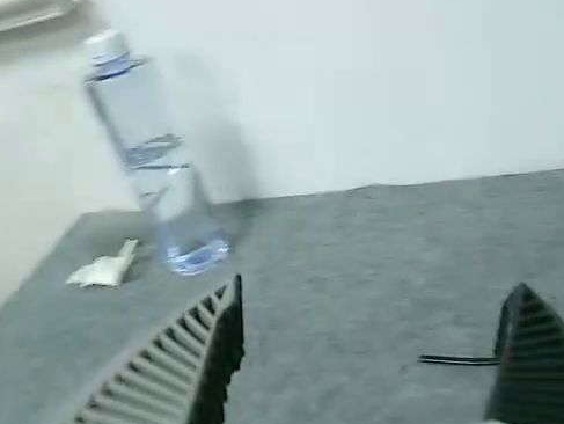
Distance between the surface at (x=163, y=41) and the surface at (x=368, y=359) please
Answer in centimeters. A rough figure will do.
38 centimeters
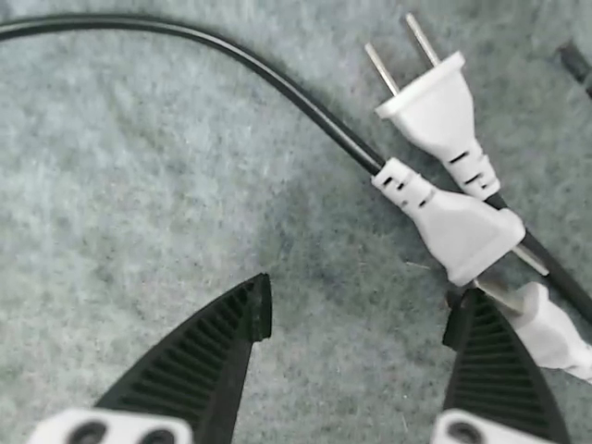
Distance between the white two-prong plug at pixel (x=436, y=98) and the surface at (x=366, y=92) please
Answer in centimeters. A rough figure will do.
2 centimeters
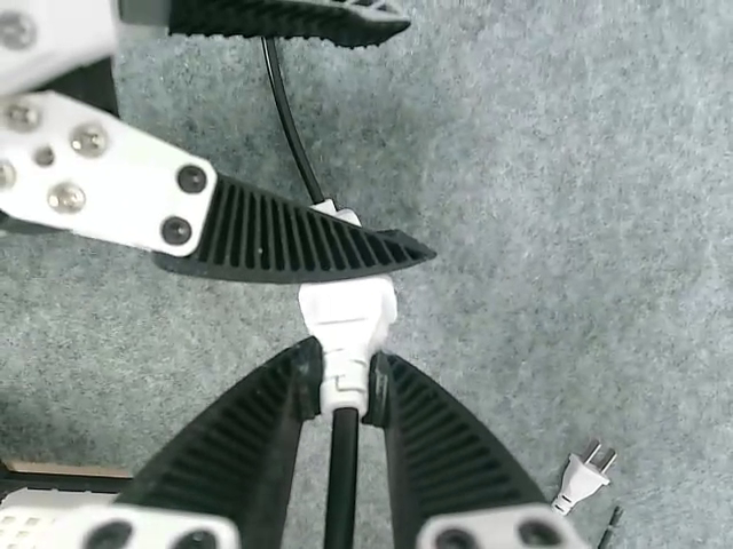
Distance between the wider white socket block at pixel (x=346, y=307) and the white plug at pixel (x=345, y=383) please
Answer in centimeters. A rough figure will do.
2 centimeters
